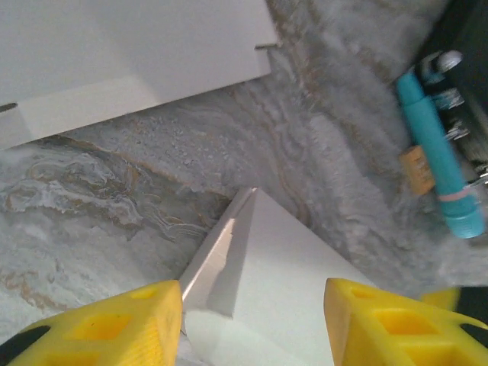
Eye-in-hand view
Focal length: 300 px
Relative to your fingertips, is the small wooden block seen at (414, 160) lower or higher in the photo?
higher

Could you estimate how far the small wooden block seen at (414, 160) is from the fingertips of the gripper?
36.9cm

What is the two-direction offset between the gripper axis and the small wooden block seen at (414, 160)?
right 21.2cm / down 6.8cm

